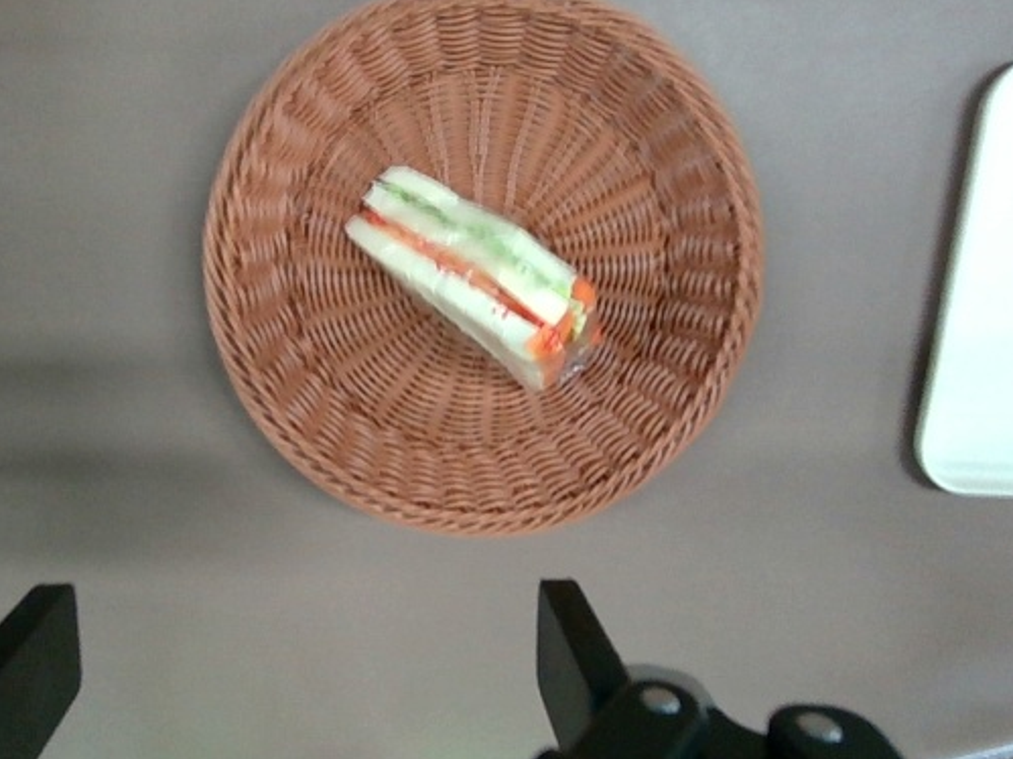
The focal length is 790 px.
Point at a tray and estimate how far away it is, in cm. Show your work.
Pixel: (997, 291)
Endpoints: (981, 98), (981, 496)
Apparent size = 496 - 98 = 398 px
Physical size ≈ 24.6 cm
Depth = focal length · physical size / apparent size = 790 · 24.6 / 398 = 48.8 cm
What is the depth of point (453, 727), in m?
0.532
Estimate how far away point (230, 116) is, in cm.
44.8
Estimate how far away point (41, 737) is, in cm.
13.1
